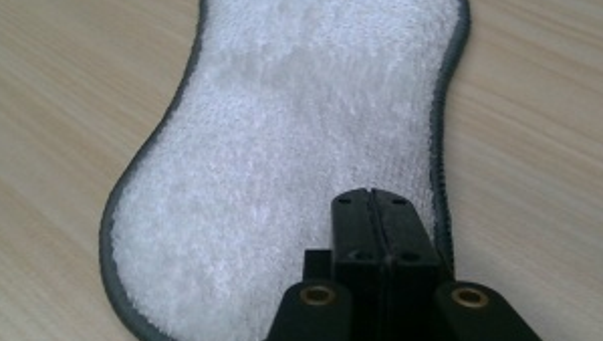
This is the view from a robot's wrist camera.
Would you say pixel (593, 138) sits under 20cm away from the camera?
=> yes
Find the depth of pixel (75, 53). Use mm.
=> 180mm
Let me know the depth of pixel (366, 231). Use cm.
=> 8.5cm
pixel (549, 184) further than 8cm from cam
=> yes
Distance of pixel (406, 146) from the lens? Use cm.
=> 14.3cm
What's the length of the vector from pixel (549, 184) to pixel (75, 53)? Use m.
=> 0.181m
